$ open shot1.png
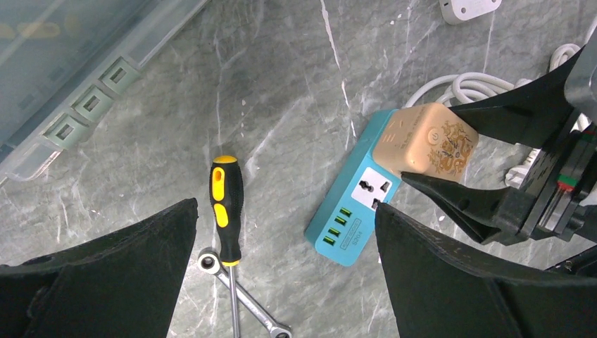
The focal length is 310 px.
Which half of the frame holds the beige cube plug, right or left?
right
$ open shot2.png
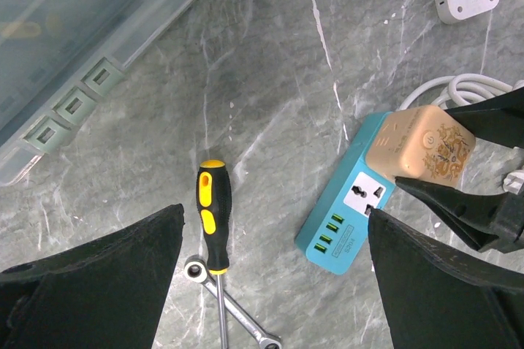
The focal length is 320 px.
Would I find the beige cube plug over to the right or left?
right
